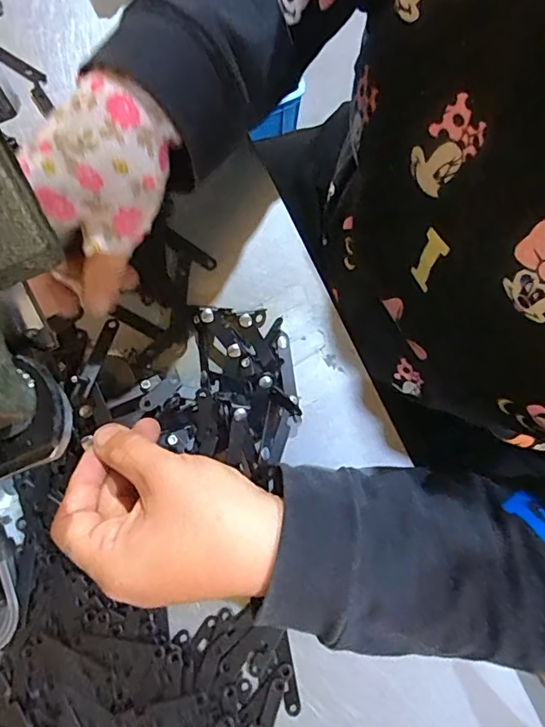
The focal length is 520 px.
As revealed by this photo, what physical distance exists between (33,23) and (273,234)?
0.24 m

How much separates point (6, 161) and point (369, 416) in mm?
246

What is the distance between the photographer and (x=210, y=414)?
31.2 centimetres

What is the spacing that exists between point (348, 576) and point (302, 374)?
0.13 meters

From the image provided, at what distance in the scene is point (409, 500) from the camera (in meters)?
0.26

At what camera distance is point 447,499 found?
266mm

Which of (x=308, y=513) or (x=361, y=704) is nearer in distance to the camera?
(x=308, y=513)

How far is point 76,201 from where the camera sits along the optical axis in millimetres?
234

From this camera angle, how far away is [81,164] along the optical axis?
0.738 ft

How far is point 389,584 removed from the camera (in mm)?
235

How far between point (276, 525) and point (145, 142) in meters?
0.18

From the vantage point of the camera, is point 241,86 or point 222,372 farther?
point 222,372

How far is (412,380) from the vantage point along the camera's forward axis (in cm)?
46.0

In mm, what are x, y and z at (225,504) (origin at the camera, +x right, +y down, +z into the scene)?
(-21, 62, 236)

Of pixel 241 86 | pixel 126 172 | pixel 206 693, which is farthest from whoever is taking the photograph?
pixel 206 693

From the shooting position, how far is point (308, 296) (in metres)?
0.34

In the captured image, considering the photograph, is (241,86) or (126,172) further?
(241,86)

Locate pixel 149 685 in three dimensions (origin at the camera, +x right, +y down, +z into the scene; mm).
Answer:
(-69, 179, 303)

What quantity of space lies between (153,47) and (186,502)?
211 mm

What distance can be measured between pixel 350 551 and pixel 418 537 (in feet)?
0.11

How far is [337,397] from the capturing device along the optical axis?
0.33m

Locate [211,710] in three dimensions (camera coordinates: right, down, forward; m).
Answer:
(-0.035, 0.193, 0.307)

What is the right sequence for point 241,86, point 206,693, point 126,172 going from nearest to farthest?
1. point 126,172
2. point 241,86
3. point 206,693
